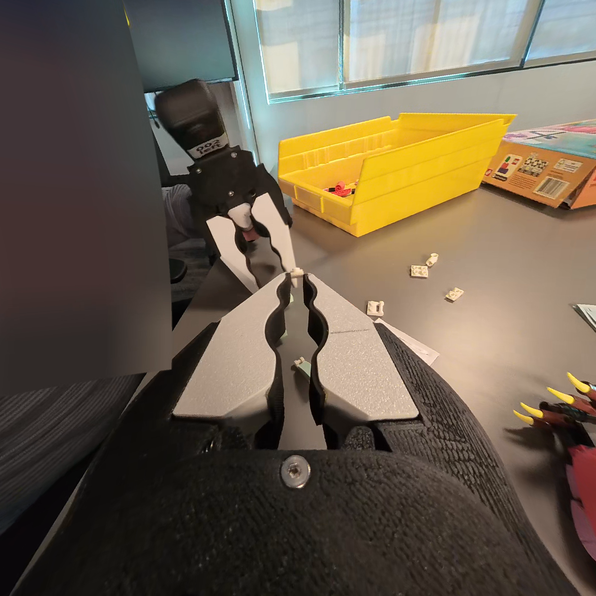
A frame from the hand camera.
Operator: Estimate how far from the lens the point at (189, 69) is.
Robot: 1234 millimeters
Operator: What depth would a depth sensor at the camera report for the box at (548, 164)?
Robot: 340 millimeters
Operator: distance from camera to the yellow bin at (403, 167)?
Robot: 305 millimeters
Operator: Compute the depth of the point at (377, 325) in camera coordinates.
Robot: 95 millimeters
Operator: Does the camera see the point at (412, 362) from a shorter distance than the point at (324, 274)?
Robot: yes
